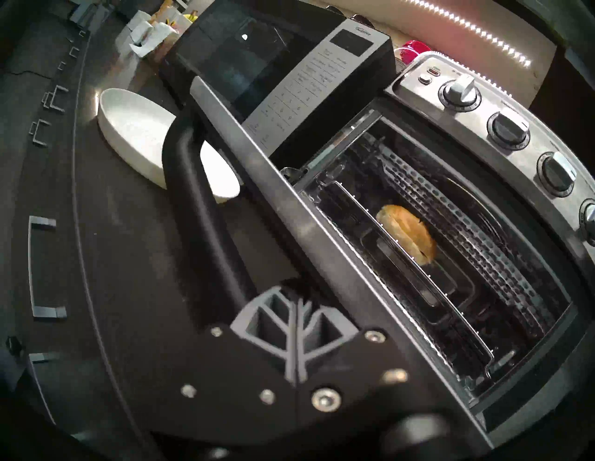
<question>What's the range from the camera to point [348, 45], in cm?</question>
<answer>28 centimeters</answer>
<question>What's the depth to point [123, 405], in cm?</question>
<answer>7 centimeters</answer>
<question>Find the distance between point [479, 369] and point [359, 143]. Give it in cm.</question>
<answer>31 centimeters</answer>
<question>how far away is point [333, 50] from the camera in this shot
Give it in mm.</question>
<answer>290 millimeters</answer>
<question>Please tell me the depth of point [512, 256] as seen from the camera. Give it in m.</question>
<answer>0.24 meters</answer>
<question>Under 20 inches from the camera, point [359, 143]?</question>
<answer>yes</answer>
